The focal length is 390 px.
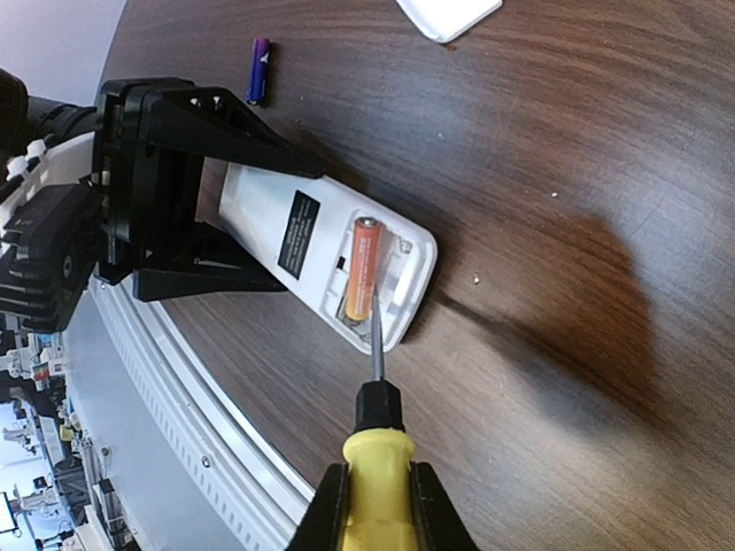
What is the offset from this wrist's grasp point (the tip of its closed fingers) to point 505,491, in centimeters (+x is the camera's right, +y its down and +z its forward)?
(5.2, 3.5, 4.3)

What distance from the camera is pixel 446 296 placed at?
14.9 cm

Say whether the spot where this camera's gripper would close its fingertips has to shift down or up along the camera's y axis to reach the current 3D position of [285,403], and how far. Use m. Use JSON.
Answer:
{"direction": "down", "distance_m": 0.019}

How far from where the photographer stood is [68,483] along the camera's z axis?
87.98 inches

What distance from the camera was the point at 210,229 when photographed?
0.209 meters

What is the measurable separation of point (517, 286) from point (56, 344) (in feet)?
3.297

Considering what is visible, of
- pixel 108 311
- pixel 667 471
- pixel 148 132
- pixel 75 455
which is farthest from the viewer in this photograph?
pixel 75 455

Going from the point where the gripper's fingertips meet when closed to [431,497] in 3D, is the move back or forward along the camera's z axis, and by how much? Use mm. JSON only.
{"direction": "back", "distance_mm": 20}

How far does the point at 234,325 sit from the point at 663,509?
9.58 inches

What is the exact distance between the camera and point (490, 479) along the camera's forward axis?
0.139m

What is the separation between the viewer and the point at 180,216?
0.646 ft

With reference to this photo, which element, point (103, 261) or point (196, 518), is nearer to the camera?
point (103, 261)

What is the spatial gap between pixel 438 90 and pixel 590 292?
9.8 centimetres

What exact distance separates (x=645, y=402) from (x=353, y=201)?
0.131 metres

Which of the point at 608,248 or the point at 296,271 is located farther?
the point at 296,271

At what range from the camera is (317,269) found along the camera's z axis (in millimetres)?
164

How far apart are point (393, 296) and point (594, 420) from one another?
0.289 ft

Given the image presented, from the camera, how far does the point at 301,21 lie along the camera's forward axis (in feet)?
0.623

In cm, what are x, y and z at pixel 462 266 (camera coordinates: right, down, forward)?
(3.4, -0.2, 14.5)

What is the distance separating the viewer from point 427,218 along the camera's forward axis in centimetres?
15.2

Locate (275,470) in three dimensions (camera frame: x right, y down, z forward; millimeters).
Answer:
(-62, 125, 220)

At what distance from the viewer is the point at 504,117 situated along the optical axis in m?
0.131

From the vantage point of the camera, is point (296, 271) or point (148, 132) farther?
point (296, 271)

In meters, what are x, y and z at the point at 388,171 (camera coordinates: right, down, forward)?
(0.007, -0.043, 0.162)

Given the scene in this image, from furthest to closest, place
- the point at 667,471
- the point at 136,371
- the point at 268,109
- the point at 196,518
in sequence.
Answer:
the point at 136,371
the point at 196,518
the point at 268,109
the point at 667,471

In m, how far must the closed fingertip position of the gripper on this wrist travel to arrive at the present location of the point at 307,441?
0.122

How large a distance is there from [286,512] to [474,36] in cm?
28.3
